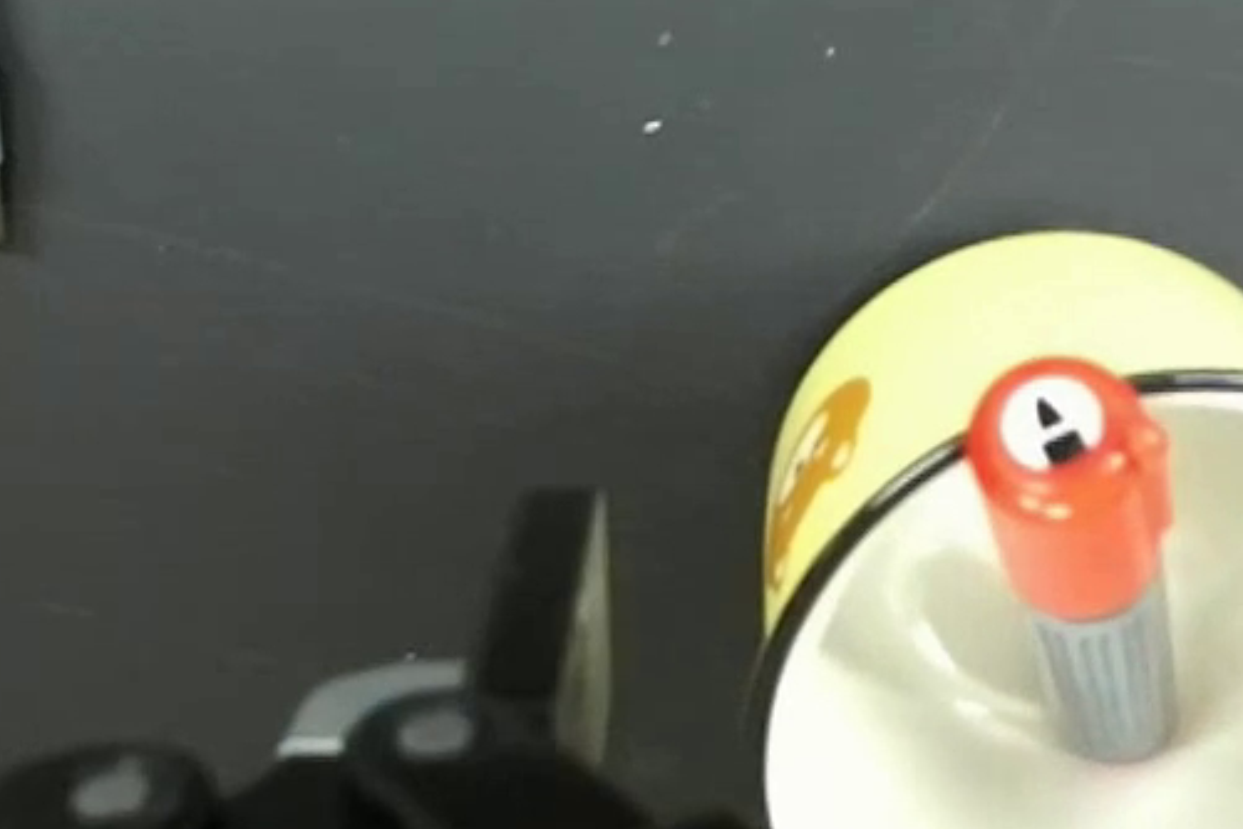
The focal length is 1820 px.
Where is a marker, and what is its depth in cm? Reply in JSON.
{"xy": [1068, 452], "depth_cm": 17.3}
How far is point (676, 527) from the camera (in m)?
0.29
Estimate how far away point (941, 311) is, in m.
0.26
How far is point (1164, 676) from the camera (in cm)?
21.1
